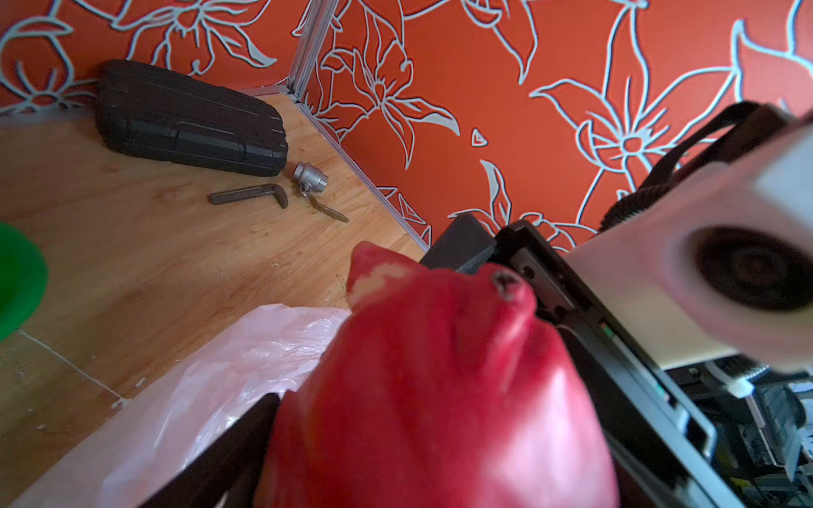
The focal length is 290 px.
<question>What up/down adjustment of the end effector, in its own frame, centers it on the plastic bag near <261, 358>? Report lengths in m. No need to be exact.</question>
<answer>The gripper should go 0.10 metres down.</answer>
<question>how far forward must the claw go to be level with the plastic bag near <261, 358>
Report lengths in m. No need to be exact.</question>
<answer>Approximately 0.11 metres.</answer>
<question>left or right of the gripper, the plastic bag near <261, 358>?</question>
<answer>Going by the photo, left.</answer>
